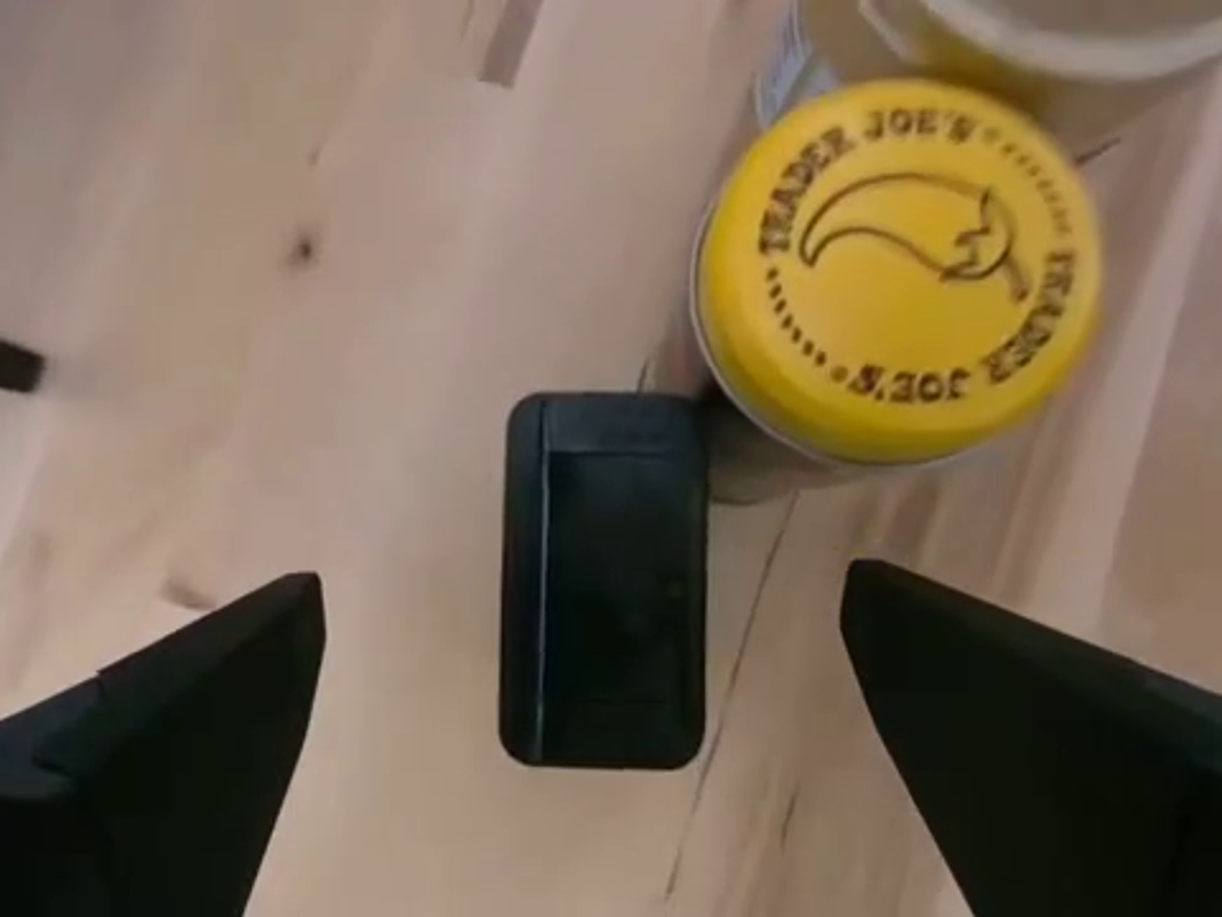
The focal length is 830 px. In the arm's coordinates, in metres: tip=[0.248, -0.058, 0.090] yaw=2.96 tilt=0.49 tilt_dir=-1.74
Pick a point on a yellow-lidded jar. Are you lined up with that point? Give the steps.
Yellow-lidded jar: pixel (902, 266)
Going straight down, the gripper lands at: (576, 606)
Gap right in the image ~ 0.038 m
Gap up in the image ~ 0.041 m
Image right, in the arm's axes = (cos(yaw), sin(yaw)) = (cos(2.96), sin(2.96)) = (-0.984, 0.181)
Image up, in the arm's axes = (-sin(yaw), cos(yaw)) = (-0.181, -0.984)
Move = gap right * image right + gap up * image up = 0.038 * (-0.984, 0.181) + 0.041 * (-0.181, -0.984) = (-0.045, -0.033) m
Target = tip + move = (0.248, -0.058) + (-0.045, -0.033) = (0.203, -0.091) m
Distance to move = sqrt((-0.045)**2 + (-0.033)**2) = 0.056 m
Lined up (within 0.02 m)? 0.056 >= 0.02, so no
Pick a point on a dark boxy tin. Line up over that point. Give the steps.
Dark boxy tin: pixel (604, 584)
Going straight down, the gripper lands at: (576, 606)
Gap right in the image ~ 0.005 m
Gap up in the image ~ 0.003 m
Image right, in the arm's axes = (cos(yaw), sin(yaw)) = (cos(2.96), sin(2.96)) = (-0.984, 0.181)
Image up, in the arm's axes = (-sin(yaw), cos(yaw)) = (-0.181, -0.984)
Move = gap right * image right + gap up * image up = 0.005 * (-0.984, 0.181) + 0.003 * (-0.181, -0.984) = (-0.005, -0.002) m
Target = tip + move = (0.248, -0.058) + (-0.005, -0.002) = (0.243, -0.060) m
Distance to move = sqrt((-0.005)**2 + (-0.002)**2) = 0.005 m
Lined up to begin with (within 0.02 m)? 0.005 < 0.02, so yes
